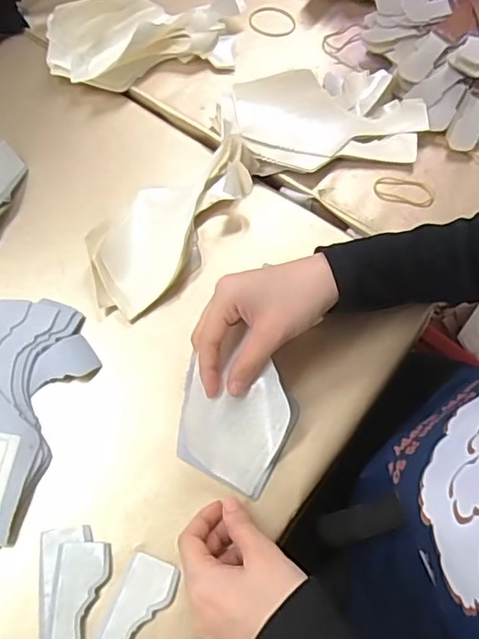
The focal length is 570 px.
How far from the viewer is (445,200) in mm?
519

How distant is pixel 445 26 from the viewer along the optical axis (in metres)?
0.55

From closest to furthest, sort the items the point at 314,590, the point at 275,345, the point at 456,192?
the point at 275,345
the point at 314,590
the point at 456,192

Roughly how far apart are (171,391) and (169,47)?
348 millimetres

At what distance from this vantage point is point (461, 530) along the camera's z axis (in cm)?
27.0

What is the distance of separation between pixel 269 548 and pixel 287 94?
390 millimetres

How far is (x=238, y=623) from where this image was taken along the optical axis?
0.33 metres

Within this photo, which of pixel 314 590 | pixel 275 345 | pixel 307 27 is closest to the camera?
pixel 275 345

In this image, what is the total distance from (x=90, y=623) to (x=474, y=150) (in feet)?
1.66

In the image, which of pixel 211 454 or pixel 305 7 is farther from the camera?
pixel 305 7

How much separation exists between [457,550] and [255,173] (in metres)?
0.36

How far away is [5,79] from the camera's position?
56.4 centimetres

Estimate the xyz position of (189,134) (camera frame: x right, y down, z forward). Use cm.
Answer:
(-4.9, -18.3, 55.2)

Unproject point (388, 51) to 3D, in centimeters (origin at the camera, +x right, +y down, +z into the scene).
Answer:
(14.7, -26.7, 55.9)

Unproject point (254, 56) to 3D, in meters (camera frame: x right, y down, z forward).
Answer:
(0.015, -0.269, 0.569)

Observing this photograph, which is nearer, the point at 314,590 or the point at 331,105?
the point at 314,590

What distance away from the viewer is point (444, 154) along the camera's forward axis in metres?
0.54

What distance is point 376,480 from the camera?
1.472ft

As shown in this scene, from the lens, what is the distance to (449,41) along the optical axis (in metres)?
0.54

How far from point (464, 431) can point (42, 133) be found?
45.1cm

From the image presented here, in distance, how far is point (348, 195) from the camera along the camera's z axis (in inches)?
20.33

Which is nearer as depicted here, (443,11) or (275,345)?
(275,345)

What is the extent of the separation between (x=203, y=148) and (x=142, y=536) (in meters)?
0.34
